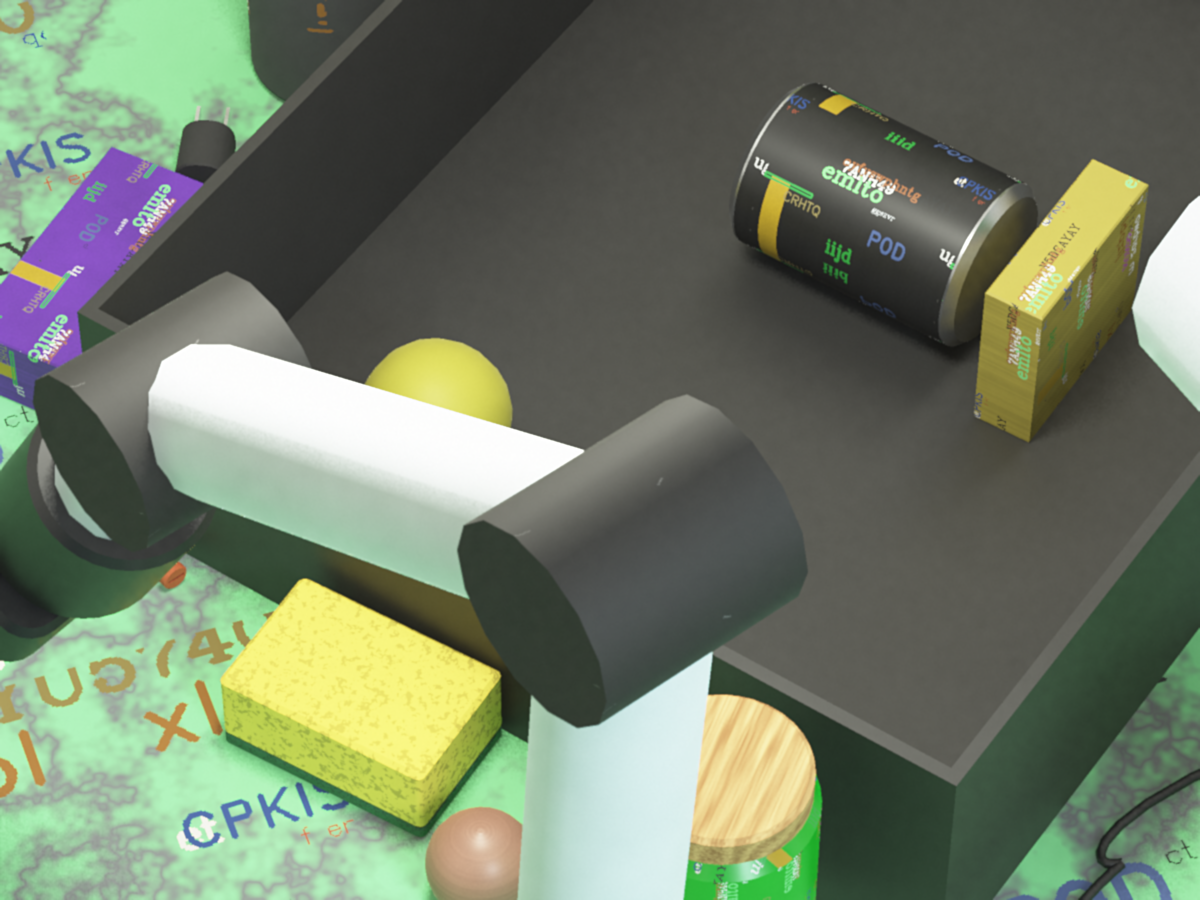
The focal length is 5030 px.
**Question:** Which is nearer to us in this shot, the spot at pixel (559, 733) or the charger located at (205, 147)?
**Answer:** the spot at pixel (559, 733)

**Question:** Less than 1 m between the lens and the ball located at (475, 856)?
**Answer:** no

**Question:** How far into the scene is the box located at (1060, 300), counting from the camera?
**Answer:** ~2.01 m

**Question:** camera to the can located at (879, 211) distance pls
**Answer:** ~2.05 m

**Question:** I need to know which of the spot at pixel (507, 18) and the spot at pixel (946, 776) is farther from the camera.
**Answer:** the spot at pixel (507, 18)

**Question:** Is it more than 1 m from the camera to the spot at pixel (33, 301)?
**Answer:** yes

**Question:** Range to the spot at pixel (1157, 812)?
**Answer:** ~1.95 m

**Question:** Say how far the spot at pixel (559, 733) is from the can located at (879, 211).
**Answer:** ~0.70 m

